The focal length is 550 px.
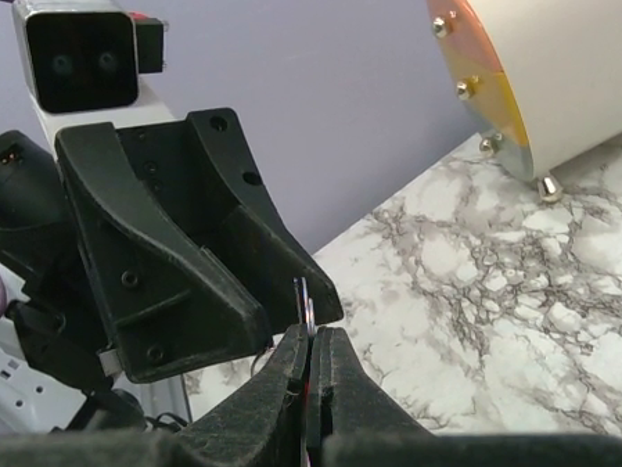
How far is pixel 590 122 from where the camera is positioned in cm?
52.8

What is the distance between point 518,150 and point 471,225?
0.12 metres

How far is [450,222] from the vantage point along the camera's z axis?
67.0 centimetres

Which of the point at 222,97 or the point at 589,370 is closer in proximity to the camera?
the point at 589,370

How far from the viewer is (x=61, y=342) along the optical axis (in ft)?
1.05

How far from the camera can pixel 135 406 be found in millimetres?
515

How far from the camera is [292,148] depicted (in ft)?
2.58

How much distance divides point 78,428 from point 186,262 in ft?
1.23

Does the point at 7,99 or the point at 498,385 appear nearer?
the point at 498,385

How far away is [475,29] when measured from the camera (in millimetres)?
501

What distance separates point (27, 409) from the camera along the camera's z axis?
1.490 feet

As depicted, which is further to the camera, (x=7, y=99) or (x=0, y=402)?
(x=7, y=99)

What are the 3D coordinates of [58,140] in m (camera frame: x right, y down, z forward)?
(-0.093, -0.034, 0.209)

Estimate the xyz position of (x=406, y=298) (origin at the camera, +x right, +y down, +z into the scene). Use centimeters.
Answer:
(10.7, 7.3, 60.2)

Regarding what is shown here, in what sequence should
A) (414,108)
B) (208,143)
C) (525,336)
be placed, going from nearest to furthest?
(208,143) → (525,336) → (414,108)

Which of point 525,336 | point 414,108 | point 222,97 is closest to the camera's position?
point 525,336

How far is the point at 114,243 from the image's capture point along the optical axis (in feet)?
0.68

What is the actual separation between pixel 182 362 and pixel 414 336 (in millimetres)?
391

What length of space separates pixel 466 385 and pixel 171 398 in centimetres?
40.2

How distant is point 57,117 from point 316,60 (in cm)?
56.9

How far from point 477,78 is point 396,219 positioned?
0.23 metres

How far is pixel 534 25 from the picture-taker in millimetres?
482

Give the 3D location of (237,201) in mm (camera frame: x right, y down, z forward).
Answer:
(-27, -12, 209)
